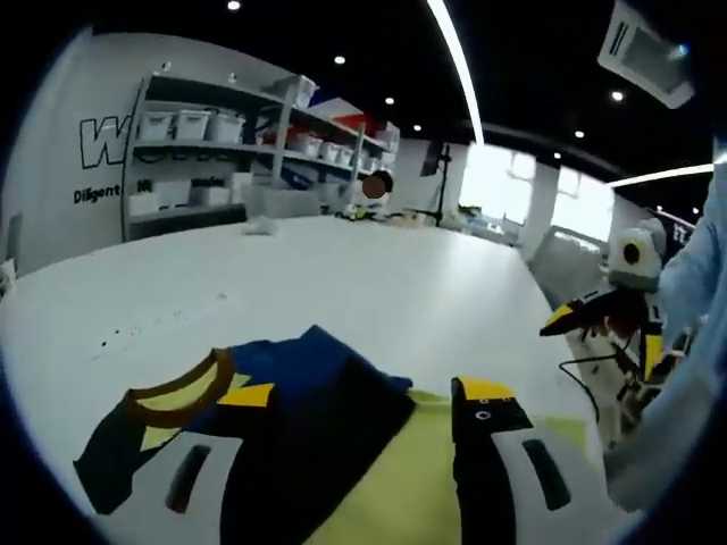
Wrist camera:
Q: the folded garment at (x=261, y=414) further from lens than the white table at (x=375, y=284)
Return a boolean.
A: False
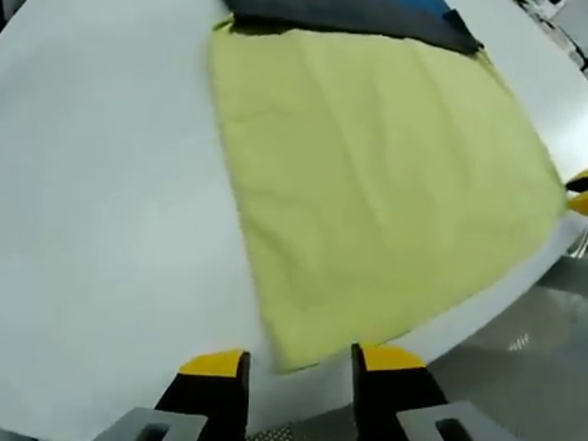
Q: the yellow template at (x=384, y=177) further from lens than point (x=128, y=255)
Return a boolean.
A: True
